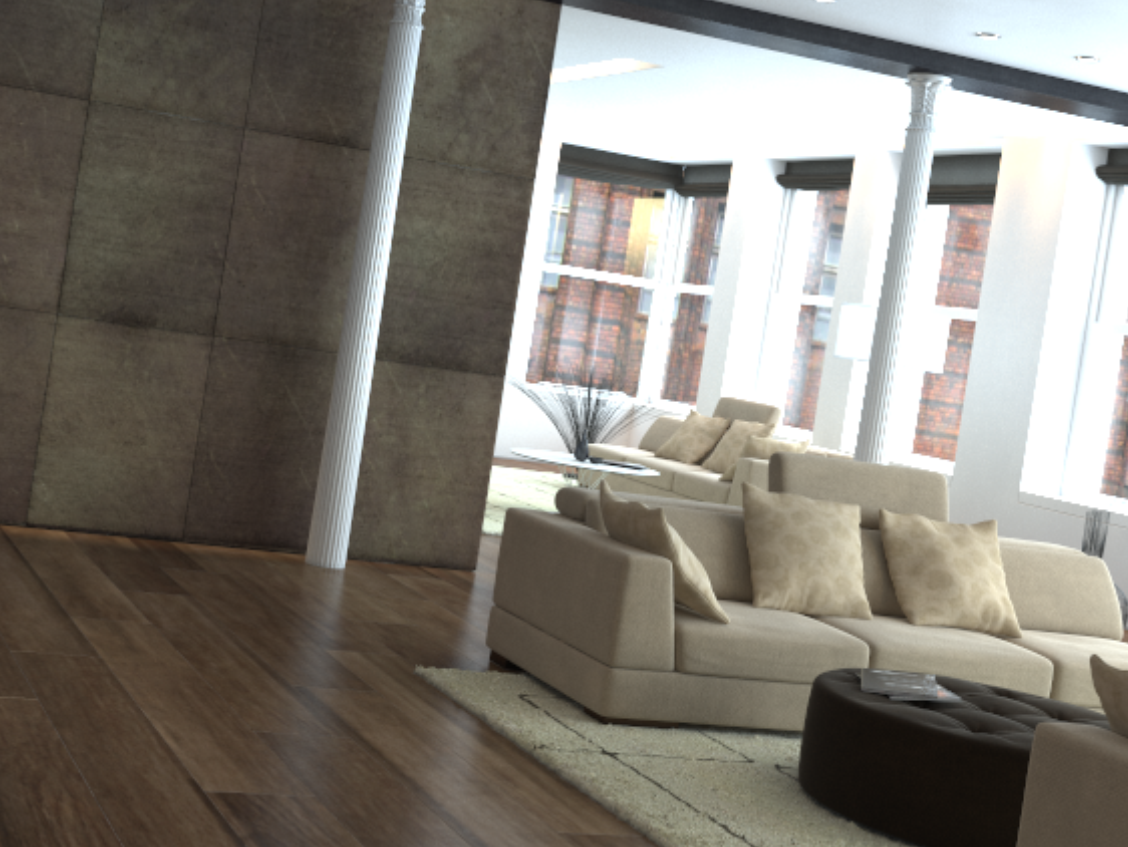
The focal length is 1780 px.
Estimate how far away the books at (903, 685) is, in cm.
540.4
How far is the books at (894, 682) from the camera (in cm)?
541.1
